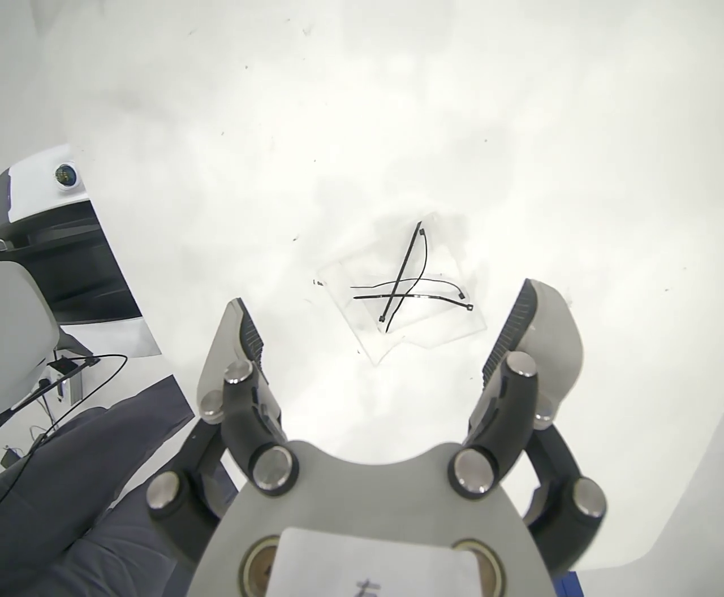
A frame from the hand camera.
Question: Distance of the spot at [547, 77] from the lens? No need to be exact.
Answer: 16 cm

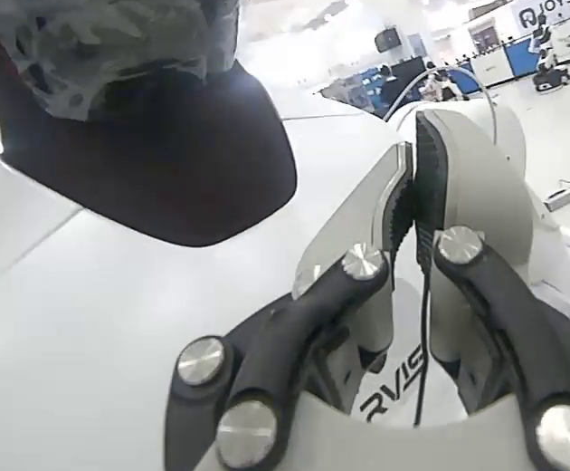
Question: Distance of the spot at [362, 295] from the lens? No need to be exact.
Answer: 8 cm

